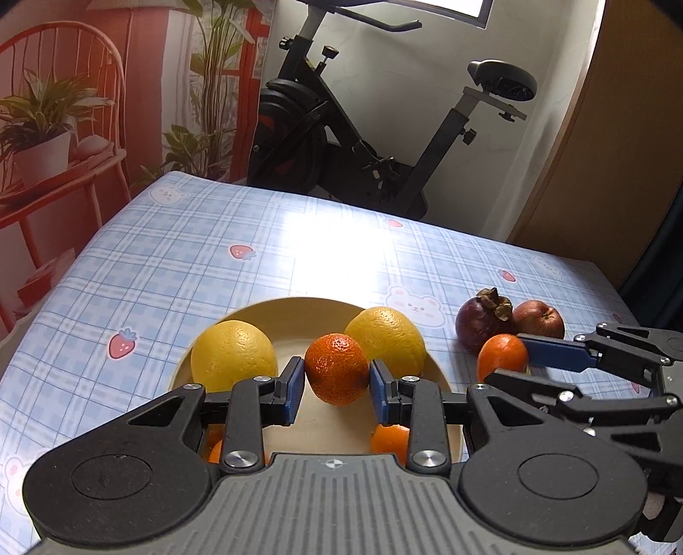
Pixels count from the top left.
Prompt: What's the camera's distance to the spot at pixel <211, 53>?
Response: 0.652 m

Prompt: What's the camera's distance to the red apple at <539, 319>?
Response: 0.267 m

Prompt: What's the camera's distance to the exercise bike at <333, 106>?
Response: 0.954 m

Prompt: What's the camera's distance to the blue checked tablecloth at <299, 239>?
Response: 0.371 m

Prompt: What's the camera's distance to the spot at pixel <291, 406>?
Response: 0.105 m

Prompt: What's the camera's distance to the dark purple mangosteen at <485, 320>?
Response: 0.260 m

